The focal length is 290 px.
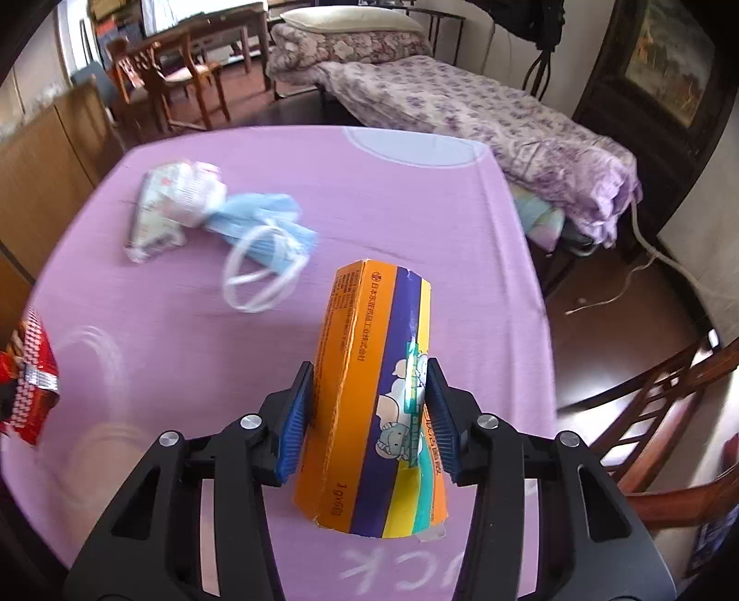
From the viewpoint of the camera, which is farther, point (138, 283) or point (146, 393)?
point (138, 283)

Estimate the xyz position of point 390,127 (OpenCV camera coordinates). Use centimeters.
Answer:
(5.8, -49.8, 73.8)

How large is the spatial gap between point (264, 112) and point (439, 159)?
5.309 feet

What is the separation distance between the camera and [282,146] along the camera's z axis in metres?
0.241

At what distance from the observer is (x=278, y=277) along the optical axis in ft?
0.523

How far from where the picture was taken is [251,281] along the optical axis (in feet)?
0.524

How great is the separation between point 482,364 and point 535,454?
77 mm

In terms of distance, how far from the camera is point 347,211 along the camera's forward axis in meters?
0.193

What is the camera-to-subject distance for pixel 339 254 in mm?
173

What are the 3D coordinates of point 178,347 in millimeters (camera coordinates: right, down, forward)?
(-111, 30, 135)

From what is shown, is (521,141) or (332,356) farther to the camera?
(521,141)

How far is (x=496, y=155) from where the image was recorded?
51.7cm

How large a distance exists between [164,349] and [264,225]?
9.5cm

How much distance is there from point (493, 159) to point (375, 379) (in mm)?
259

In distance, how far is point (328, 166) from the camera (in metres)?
0.222

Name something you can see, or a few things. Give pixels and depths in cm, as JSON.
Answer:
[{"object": "floral quilt", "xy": [485, 107], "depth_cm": 79.2}]

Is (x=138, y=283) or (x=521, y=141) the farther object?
(x=521, y=141)

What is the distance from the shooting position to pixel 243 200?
0.486 feet
